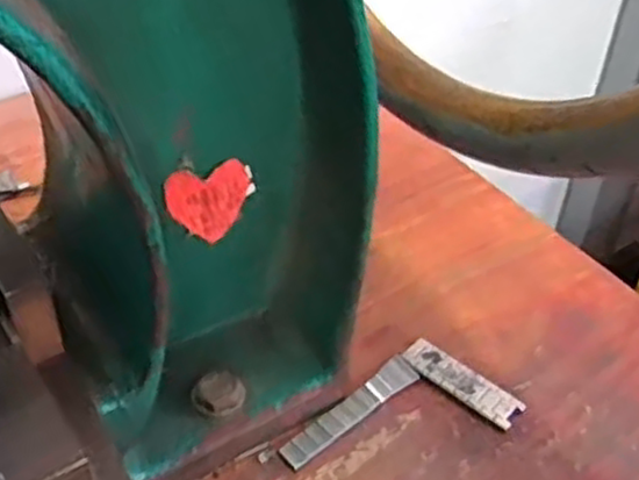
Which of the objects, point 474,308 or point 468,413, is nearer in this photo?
point 468,413

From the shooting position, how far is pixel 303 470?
0.387 meters

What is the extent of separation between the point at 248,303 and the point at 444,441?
4.69 inches

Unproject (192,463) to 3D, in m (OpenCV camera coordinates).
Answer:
(-0.057, 0.100, 0.376)

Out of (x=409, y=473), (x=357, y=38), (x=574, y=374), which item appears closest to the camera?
(x=357, y=38)

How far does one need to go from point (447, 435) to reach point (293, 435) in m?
0.076

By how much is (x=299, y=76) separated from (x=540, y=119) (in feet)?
0.337

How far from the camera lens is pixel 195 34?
310 millimetres

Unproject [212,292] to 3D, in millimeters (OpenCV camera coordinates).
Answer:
(-54, 26, 415)

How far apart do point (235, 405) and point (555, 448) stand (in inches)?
6.19

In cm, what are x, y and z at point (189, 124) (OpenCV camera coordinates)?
(-5.3, -4.7, 33.4)

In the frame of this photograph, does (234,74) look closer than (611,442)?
Yes

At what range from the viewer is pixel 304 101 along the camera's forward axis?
355 millimetres

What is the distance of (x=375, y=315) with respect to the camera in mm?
466

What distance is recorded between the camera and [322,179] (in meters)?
0.368

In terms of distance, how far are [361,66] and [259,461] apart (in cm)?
19.2

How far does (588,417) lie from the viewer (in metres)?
0.417

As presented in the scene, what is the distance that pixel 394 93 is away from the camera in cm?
39.0

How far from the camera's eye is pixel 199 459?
37.7 cm

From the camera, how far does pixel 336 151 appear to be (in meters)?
0.351

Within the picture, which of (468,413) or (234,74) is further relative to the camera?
(468,413)

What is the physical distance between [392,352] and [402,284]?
0.182 ft

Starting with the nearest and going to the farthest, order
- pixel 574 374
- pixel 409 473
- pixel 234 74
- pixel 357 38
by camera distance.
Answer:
pixel 357 38 < pixel 234 74 < pixel 409 473 < pixel 574 374
